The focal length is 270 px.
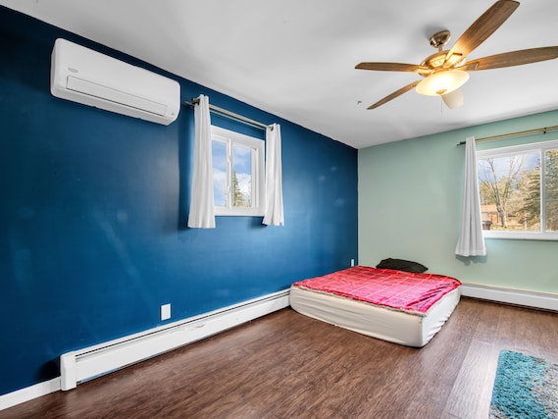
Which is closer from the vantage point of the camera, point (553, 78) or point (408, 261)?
point (553, 78)

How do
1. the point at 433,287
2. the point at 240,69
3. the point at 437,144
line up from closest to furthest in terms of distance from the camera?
the point at 240,69, the point at 433,287, the point at 437,144

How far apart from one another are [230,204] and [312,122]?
169 centimetres

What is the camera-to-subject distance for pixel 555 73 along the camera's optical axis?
243 centimetres

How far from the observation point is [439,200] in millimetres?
4084

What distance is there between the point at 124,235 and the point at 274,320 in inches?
70.2

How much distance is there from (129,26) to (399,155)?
4.05 m

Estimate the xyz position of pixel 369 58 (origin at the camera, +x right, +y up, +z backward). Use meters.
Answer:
(0.73, 1.23, -2.19)

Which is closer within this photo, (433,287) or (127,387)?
(127,387)

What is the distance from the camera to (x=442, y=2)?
163 centimetres

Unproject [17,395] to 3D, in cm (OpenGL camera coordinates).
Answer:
(-158, -113, -160)

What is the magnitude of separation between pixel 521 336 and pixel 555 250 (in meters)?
1.44

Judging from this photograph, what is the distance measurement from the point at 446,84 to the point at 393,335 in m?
2.08

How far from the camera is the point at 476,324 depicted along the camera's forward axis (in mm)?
2833

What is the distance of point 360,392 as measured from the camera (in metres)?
1.73

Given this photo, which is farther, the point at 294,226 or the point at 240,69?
the point at 294,226

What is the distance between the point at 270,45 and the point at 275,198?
5.03 ft

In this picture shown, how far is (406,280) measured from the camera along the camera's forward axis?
3.60m

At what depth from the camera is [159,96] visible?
2.07 metres

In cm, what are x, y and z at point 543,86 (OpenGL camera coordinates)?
(262, 121, -269)

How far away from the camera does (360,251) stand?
193 inches

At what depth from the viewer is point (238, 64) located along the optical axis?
7.43ft

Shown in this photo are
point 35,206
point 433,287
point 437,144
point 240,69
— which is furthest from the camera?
point 437,144
